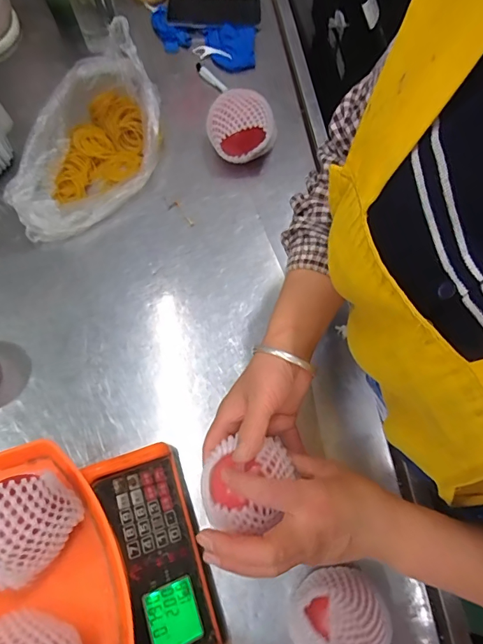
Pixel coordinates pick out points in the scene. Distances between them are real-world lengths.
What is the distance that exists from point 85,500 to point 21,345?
272mm

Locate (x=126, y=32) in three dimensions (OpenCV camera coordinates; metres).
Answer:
(-0.162, -0.405, 0.612)

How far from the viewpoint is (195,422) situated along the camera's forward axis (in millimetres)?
520

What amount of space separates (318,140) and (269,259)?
208 mm

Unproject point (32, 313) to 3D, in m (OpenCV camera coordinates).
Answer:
(-0.291, -0.011, 0.581)

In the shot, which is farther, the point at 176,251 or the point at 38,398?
the point at 176,251

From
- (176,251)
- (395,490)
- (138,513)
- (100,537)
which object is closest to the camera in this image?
(100,537)

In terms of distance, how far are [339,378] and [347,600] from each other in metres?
0.256

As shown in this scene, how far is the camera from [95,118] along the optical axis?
25.82 inches

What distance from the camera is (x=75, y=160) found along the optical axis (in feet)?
2.078

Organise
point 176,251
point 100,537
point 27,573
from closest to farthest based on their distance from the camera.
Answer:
1. point 27,573
2. point 100,537
3. point 176,251

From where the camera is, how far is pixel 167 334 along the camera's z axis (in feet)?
1.839

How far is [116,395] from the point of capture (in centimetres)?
53.7

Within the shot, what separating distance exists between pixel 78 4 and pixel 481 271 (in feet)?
2.441

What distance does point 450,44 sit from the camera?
0.709 feet

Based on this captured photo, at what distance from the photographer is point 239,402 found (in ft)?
1.181

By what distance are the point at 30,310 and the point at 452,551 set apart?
0.567 meters

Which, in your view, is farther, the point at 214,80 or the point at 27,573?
the point at 214,80

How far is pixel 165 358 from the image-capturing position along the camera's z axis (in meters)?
0.548

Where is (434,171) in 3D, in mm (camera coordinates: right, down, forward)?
(103, -80, 226)

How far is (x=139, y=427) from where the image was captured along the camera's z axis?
525mm

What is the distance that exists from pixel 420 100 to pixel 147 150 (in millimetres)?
463

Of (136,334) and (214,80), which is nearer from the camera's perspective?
(136,334)
